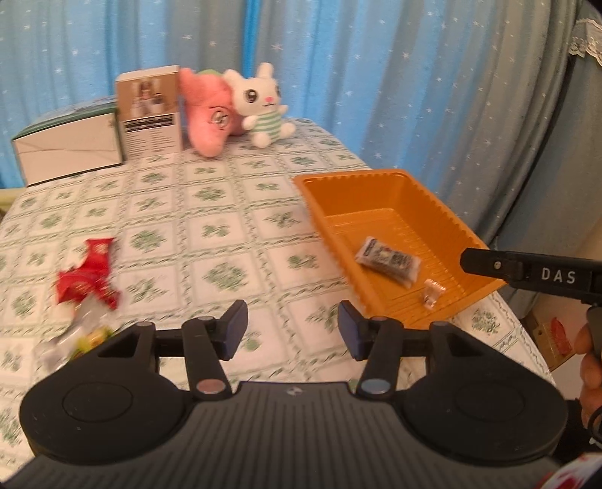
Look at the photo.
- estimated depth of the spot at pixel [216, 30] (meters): 0.564
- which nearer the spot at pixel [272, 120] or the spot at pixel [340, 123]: spot at pixel [272, 120]
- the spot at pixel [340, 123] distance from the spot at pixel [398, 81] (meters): 0.248
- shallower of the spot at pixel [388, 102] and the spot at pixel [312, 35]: spot at pixel [312, 35]
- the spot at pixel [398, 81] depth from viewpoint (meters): 0.755
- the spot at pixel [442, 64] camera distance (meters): 0.726
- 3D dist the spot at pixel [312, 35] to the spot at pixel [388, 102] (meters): 0.340
